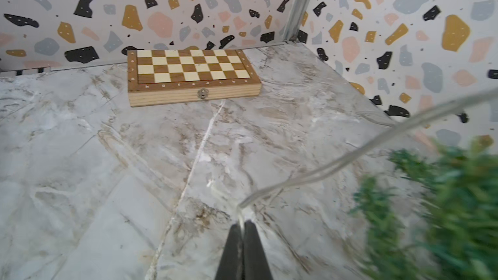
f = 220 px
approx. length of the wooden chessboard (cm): 23.6
